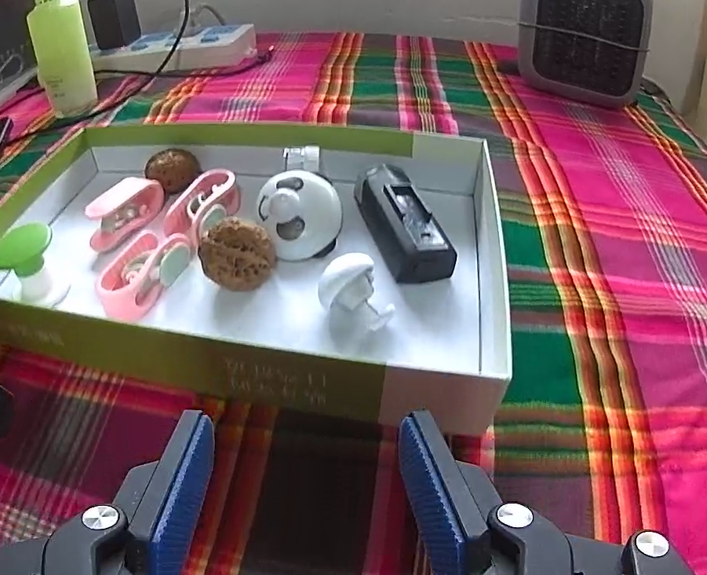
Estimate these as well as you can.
<question>Let me check the distance from the green bottle at 60,35 to the small grey heater at 584,27.
1) 30.4 cm 2) 43.8 cm</question>
<answer>2</answer>
<question>Let me check the distance from the white knob at 349,279 to the green mushroom knob at 23,251.
1) 6.6 cm 2) 14.4 cm</question>
<answer>2</answer>
<question>Let me check the distance from the point at 597,319 to the point at 284,49.
1) 40.6 cm 2) 11.6 cm 3) 26.8 cm 4) 17.7 cm</question>
<answer>1</answer>
